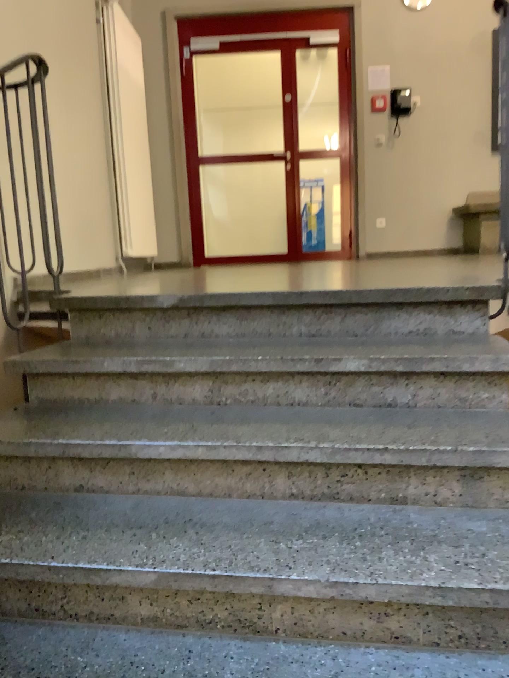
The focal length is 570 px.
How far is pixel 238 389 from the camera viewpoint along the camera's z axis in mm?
1795

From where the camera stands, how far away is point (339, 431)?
60.0 inches

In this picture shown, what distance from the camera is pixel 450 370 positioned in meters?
1.63

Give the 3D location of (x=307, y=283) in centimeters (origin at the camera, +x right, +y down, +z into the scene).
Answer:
(25, -22, 260)

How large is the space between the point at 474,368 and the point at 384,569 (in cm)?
68

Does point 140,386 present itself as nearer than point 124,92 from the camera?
Yes

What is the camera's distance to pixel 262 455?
1445 millimetres

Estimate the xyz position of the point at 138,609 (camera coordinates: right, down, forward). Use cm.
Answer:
(-26, 62, 128)

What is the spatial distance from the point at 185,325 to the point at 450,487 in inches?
40.9

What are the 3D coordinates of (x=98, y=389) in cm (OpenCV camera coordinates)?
(-52, 20, 192)

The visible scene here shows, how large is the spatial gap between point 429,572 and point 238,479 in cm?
54

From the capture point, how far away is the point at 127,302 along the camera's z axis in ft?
7.25

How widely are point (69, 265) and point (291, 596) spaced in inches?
114

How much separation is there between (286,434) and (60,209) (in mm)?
2501

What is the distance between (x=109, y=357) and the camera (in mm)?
1860

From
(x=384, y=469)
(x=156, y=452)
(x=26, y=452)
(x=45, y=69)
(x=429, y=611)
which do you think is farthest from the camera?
(x=45, y=69)

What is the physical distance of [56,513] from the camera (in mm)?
1455

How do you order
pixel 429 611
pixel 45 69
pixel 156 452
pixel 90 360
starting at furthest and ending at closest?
1. pixel 45 69
2. pixel 90 360
3. pixel 156 452
4. pixel 429 611

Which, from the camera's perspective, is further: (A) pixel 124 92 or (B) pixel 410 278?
(A) pixel 124 92

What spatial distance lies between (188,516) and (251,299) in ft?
3.06

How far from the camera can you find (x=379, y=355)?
1.65 meters

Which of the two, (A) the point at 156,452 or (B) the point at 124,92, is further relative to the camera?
(B) the point at 124,92

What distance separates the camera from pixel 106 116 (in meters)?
4.36
